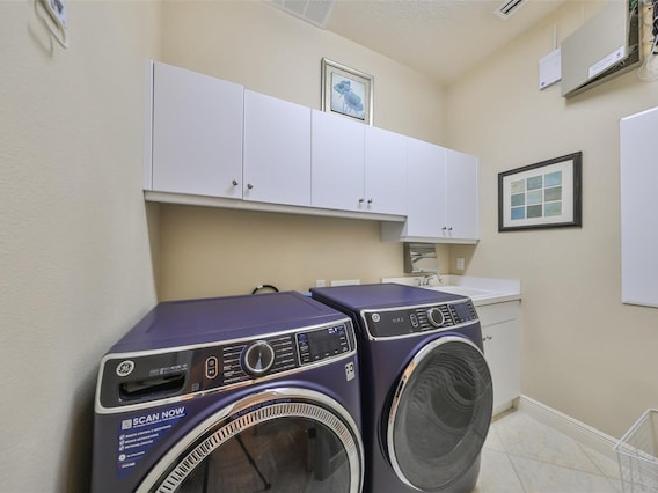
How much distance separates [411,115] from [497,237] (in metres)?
1.39

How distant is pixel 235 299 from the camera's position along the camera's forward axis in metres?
1.25

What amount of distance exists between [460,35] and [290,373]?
2.65 m

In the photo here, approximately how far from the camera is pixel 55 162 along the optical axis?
508mm

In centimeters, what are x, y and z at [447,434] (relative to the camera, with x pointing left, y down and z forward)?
(-49, 78, 99)

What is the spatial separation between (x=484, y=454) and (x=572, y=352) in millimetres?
905

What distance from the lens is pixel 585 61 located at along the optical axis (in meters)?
1.48

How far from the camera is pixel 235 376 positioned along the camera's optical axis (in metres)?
0.60

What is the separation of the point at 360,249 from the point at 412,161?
31.8 inches

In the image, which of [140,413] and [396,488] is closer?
[140,413]

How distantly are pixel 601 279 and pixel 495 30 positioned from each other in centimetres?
198

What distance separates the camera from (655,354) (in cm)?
126

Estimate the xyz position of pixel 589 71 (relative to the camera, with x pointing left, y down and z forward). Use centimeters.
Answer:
(-161, -109, 145)

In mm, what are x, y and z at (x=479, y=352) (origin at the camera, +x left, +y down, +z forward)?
(-646, 456, 1020)

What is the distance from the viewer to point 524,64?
1.88 m

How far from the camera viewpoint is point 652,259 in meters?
1.22

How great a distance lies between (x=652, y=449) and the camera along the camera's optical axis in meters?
1.24

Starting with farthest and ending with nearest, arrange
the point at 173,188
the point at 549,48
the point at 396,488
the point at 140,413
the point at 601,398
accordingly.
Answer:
the point at 549,48, the point at 601,398, the point at 173,188, the point at 396,488, the point at 140,413

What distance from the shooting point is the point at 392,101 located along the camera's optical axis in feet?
7.16

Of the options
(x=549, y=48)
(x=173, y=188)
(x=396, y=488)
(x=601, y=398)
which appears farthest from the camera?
(x=549, y=48)

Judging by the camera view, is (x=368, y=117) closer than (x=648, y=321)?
No

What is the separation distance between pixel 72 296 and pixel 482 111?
289 centimetres

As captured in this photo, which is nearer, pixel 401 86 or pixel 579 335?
pixel 579 335
